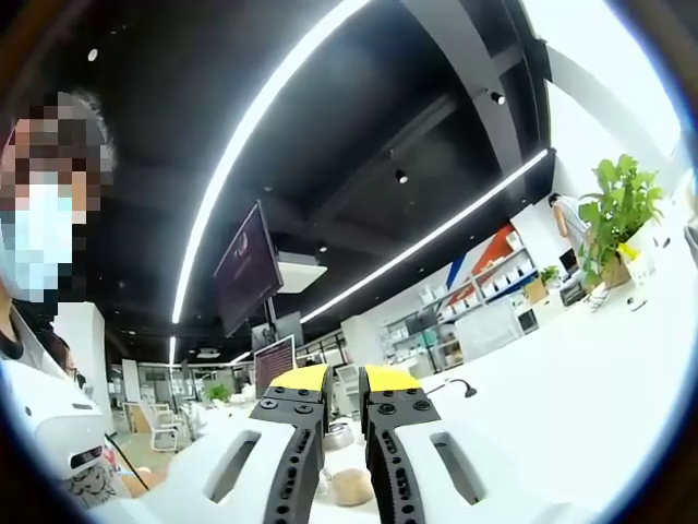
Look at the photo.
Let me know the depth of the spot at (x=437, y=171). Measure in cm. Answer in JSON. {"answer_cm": 311.8}
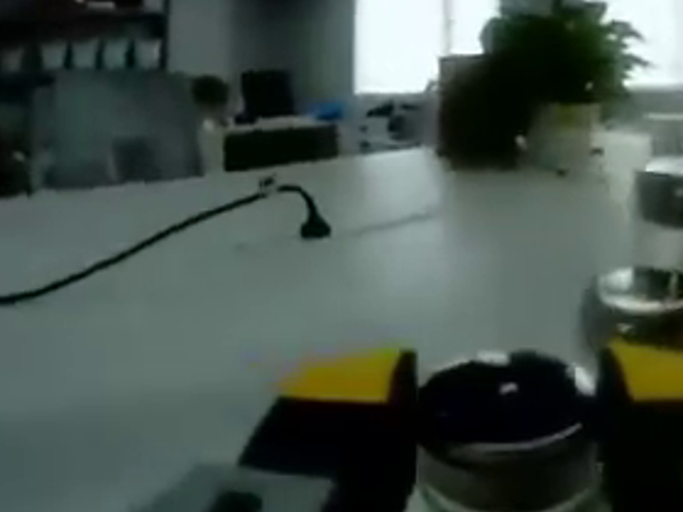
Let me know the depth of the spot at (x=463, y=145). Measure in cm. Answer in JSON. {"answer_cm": 120.1}
